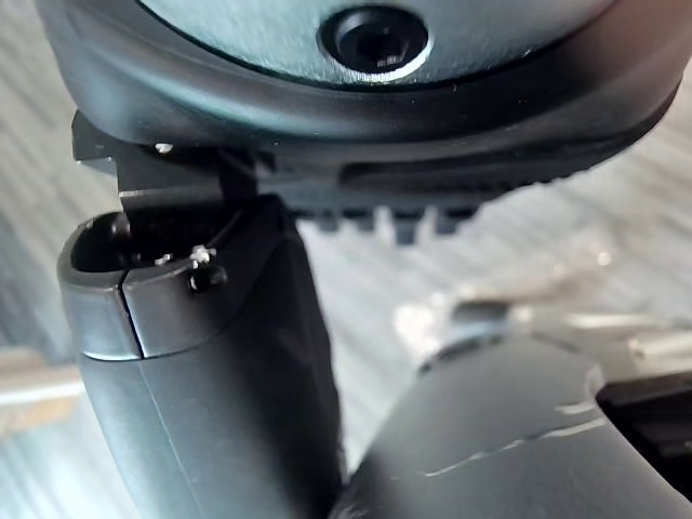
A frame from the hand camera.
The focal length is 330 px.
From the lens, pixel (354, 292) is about 62.7 centimeters away.
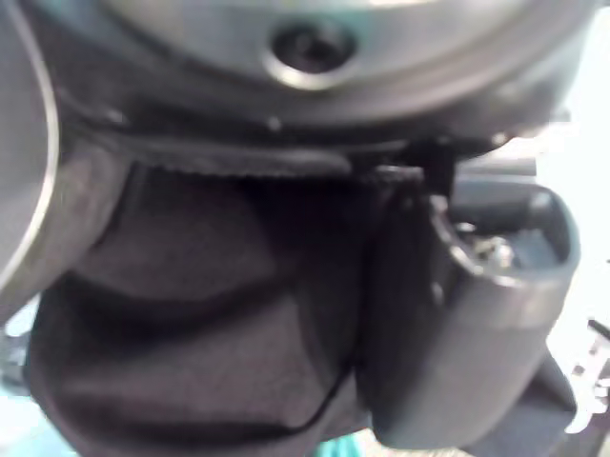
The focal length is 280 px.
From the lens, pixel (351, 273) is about 8.9 centimeters away.
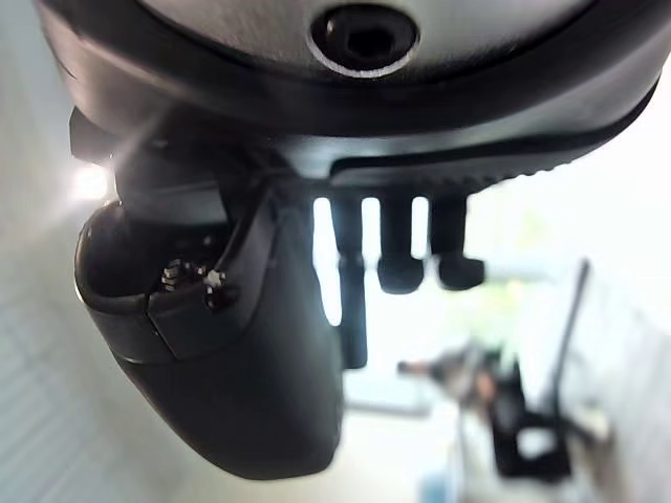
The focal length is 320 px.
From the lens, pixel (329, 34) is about 4.2 centimeters away.
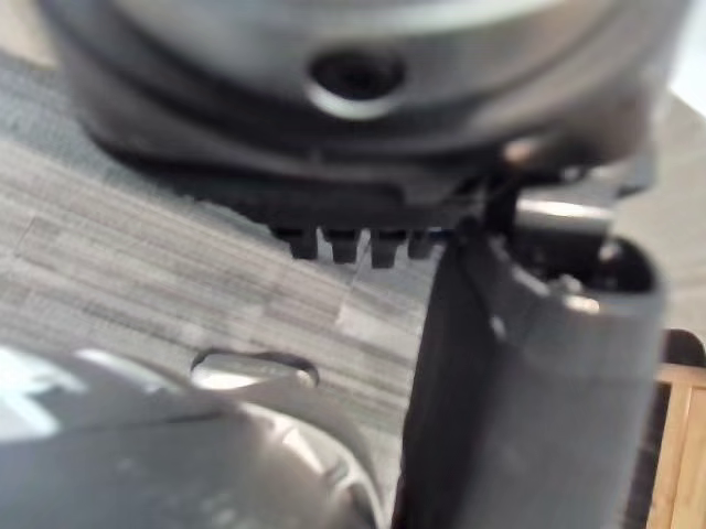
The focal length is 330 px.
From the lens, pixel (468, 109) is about 4.9 centimeters away.
